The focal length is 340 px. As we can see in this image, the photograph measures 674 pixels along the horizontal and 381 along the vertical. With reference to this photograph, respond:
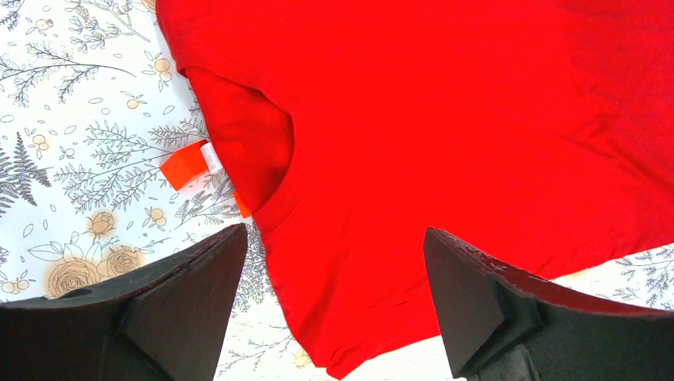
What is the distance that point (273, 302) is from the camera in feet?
1.065

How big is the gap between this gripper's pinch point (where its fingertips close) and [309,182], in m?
0.158

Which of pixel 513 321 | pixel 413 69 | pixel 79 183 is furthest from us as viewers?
pixel 413 69

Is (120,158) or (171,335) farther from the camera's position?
(120,158)

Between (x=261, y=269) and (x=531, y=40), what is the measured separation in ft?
1.210

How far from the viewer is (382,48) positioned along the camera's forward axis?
0.328m

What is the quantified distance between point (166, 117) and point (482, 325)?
0.299 meters

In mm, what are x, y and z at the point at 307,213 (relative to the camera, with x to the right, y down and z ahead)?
(-28, 17, 305)

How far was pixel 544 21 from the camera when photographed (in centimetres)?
36.5

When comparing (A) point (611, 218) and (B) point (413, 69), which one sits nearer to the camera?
(B) point (413, 69)

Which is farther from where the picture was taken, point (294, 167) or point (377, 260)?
point (377, 260)

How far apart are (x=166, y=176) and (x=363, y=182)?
6.95 inches

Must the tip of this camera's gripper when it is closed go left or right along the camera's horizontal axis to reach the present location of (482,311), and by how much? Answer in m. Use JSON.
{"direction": "right", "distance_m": 0.040}

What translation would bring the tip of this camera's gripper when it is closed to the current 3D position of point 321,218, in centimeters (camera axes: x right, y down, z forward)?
(-1.3, 0.4, 16.2)

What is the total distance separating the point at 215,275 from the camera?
0.380ft

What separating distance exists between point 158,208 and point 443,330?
10.54 inches

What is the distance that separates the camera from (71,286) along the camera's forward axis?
0.290m

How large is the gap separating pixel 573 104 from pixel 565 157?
0.060 metres

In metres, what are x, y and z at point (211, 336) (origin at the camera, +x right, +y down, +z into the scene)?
(-0.042, 0.047, 0.112)

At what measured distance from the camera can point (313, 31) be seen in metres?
0.312

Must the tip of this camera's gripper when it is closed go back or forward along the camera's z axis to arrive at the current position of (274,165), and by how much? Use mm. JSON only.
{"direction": "forward", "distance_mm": 144}

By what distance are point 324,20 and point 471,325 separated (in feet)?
0.981

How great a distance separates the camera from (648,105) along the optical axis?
397 mm

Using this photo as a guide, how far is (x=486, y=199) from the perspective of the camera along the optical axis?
0.360 metres

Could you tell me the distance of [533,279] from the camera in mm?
88

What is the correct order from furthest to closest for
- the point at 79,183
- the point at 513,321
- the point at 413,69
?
the point at 413,69
the point at 79,183
the point at 513,321

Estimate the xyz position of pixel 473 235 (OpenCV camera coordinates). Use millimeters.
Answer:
(141, 43, 358)
